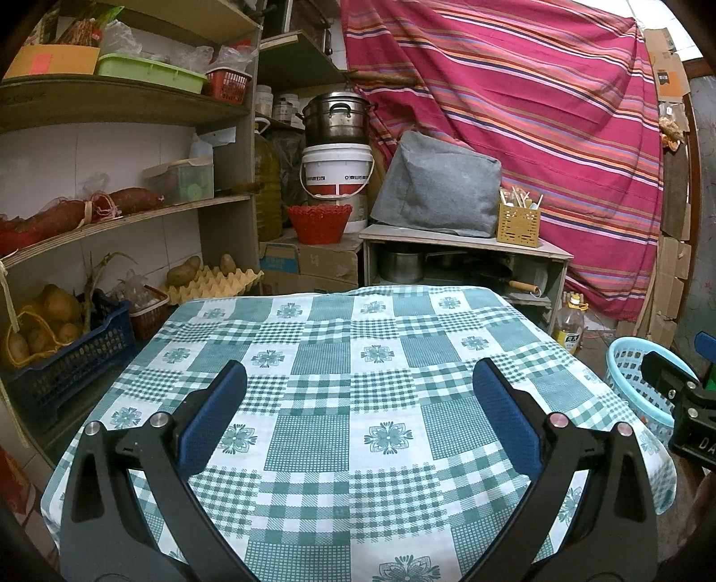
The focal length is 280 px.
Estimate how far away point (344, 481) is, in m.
0.200
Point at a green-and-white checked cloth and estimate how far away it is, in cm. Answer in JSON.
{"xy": [359, 459], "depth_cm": 22.5}
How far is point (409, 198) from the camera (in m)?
1.012
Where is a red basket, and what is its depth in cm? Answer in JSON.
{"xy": [319, 225], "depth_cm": 91.1}
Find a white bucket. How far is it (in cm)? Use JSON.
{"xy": [336, 168], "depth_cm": 102.3}
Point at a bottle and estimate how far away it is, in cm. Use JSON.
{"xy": [570, 318], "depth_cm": 98.6}
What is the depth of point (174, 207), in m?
0.526
